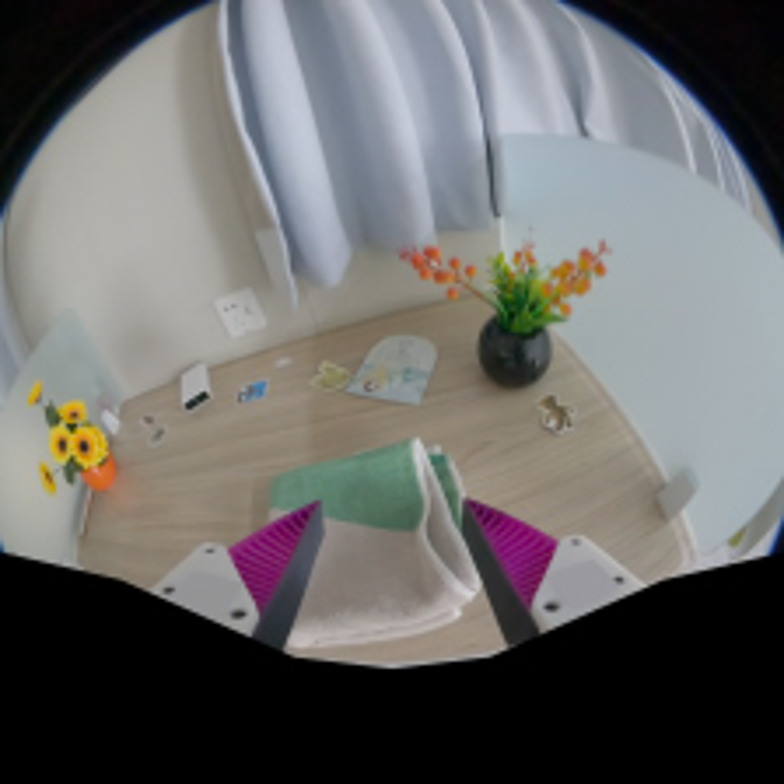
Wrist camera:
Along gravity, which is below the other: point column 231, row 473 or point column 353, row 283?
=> Point column 231, row 473.
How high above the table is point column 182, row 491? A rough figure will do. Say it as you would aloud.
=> Zero centimetres.
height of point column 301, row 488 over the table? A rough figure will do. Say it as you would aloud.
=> Five centimetres.
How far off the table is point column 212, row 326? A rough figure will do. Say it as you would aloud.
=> Nine centimetres.
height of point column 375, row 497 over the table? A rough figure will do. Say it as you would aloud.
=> Four centimetres.
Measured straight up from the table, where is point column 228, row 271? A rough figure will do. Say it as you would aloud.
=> Eighteen centimetres.
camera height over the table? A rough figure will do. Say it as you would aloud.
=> Thirty-one centimetres.
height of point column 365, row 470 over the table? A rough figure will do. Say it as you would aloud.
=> Five centimetres.
